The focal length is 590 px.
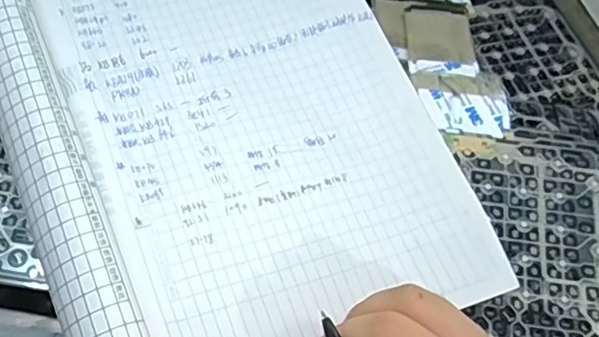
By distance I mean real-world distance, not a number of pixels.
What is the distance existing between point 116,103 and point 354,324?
0.174 m

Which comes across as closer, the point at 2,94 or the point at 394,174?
the point at 2,94

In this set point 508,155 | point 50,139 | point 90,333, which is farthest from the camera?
point 508,155

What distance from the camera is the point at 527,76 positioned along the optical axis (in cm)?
44.5

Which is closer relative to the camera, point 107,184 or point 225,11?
point 107,184

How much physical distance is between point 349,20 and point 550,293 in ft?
0.627

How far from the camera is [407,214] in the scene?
0.324m

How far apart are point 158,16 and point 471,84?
0.195 m

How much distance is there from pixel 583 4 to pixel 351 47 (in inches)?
9.45

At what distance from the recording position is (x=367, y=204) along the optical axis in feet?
1.058

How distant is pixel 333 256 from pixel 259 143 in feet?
0.239

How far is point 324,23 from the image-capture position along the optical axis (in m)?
0.372

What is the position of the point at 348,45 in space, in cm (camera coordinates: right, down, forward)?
(2.8, -7.4, 36.7)

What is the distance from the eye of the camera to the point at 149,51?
1.117 ft

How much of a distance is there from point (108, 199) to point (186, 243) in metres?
0.045

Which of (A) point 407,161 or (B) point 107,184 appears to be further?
(A) point 407,161

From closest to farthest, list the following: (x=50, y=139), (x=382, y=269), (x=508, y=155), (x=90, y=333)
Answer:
(x=90, y=333) < (x=50, y=139) < (x=382, y=269) < (x=508, y=155)

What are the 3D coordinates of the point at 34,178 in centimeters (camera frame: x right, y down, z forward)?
(-12.4, 0.5, 25.9)

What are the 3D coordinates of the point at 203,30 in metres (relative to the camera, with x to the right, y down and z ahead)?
(-0.060, -0.085, 0.359)

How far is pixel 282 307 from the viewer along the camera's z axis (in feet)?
0.929

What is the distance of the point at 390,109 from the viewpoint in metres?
0.350

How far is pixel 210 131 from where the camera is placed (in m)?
0.319

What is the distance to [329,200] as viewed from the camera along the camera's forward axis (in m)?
0.317
